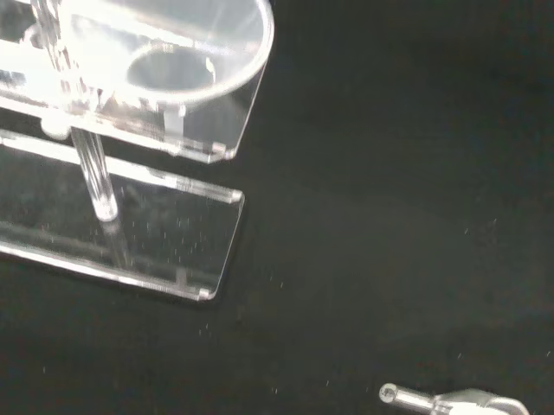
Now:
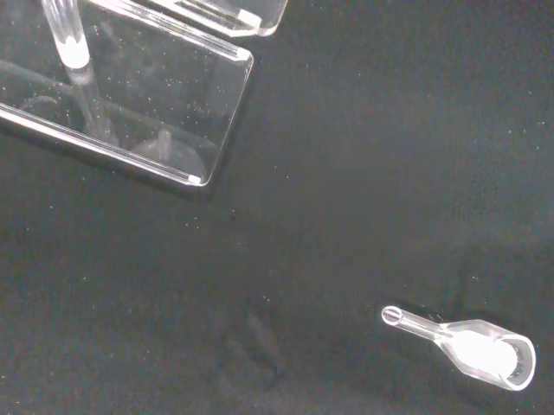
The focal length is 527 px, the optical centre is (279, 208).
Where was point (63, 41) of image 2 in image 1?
[98, 202]
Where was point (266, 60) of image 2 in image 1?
[254, 198]
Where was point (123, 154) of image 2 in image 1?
[144, 281]
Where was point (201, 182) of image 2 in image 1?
[209, 296]
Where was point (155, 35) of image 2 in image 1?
[167, 191]
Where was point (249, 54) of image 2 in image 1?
[241, 194]
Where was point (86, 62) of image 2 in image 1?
[115, 215]
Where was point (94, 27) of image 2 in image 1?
[121, 189]
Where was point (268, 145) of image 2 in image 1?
[262, 262]
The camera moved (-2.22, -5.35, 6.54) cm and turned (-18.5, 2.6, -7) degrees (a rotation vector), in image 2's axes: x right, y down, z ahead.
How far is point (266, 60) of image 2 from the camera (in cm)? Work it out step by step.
Match in image 1: (254, 198)
Lens distortion: small
With the camera's turn undone = (254, 198) rotated by (18.5, -2.6, 7) degrees = (240, 16)
Shift in y = 16 - 60 = -44 px
Pixels from centre = 16 - 208 = -192 px
Depth = (focal length * move down - pixels from centre * move ahead) / shift = (527 * (-5.35) - (-192) * 6.54) / (-44) = (-2819.45 - (-1255.68)) / (-44) = -1563.77 / (-44) = 35.5 cm
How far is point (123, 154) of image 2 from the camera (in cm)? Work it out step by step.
Match in image 1: (144, 281)
Lens distortion: small
With the camera's turn undone = (144, 281) rotated by (18.5, -2.6, 7) degrees = (119, 90)
Shift in y = 90 - 154 = -64 px
Pixels from centre = 90 - 208 = -118 px
Depth = (focal length * move down - pixels from centre * move ahead) / shift = (527 * (-5.35) - (-118) * 6.54) / (-64) = (-2819.45 - (-771.72)) / (-64) = -2047.73 / (-64) = 32.0 cm
